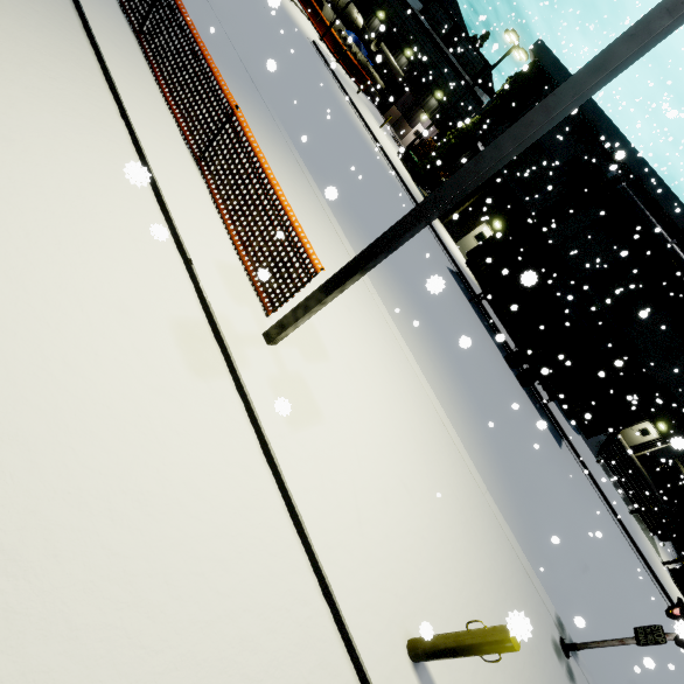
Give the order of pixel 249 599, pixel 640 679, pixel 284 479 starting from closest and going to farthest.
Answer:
pixel 249 599
pixel 284 479
pixel 640 679

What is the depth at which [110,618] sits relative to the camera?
2352 millimetres

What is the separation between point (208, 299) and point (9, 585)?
3291mm

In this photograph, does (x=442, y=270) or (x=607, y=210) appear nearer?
(x=442, y=270)

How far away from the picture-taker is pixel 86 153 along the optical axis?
446 cm

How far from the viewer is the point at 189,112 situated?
6.06 meters

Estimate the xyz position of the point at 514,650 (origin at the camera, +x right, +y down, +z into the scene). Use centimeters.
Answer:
(157, 283, 339)

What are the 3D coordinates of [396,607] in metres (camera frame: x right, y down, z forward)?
(0.61, 3.00, 4.14)

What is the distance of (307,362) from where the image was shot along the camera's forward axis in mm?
5386

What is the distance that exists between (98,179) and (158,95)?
2.86 metres

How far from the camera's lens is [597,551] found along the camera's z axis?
43.7 feet

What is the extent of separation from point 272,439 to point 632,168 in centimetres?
2700

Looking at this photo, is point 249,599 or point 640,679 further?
point 640,679

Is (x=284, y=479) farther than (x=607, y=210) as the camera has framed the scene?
No

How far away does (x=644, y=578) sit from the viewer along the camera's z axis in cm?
1729

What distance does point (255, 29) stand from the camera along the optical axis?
1607cm

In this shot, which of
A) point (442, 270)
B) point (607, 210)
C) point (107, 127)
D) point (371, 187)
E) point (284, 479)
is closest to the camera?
point (284, 479)

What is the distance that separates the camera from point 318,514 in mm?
3987

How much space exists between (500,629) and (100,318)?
4770 mm

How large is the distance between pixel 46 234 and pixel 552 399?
2087 cm

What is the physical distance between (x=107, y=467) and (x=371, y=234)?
37.6 ft

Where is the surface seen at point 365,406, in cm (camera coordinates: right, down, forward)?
(37, 104, 596)

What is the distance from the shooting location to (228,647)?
2.78 metres
